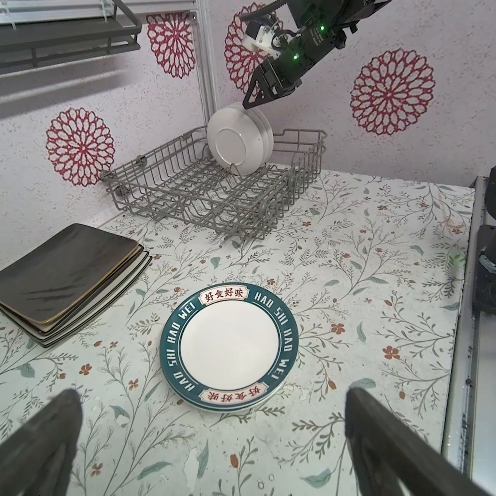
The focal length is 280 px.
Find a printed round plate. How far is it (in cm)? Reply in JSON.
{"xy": [230, 331], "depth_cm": 38.2}
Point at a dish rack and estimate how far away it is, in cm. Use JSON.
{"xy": [175, 183], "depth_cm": 83.7}
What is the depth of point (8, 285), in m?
0.47
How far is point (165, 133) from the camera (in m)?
0.86
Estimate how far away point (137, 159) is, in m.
0.80
